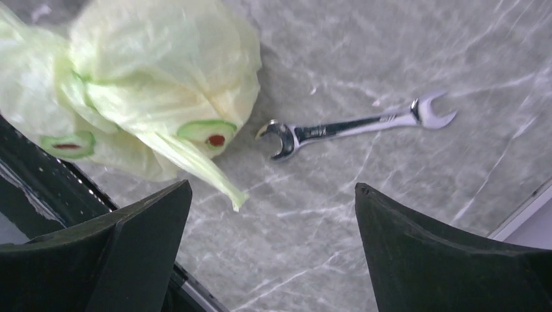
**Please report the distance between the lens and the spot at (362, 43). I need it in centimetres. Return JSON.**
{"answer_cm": 32.3}

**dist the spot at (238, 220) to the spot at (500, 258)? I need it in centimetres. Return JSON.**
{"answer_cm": 32.4}

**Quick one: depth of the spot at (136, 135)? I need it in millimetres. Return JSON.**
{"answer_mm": 235}

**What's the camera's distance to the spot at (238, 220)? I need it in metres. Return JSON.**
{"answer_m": 0.355}

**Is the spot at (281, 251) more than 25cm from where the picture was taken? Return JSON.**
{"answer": true}

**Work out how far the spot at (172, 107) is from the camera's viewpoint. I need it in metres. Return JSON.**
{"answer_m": 0.240}

